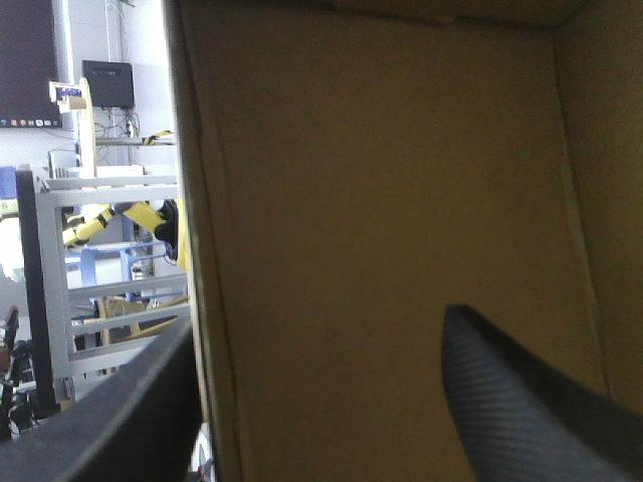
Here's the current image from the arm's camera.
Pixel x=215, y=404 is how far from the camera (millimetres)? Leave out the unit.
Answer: 102
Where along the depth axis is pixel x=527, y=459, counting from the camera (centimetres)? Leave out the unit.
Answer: 7.6
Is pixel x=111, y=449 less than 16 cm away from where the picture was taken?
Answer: Yes.
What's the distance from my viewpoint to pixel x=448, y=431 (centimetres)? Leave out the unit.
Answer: 14.4
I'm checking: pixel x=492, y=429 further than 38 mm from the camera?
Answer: Yes.
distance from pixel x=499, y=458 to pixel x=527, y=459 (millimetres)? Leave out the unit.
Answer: 13
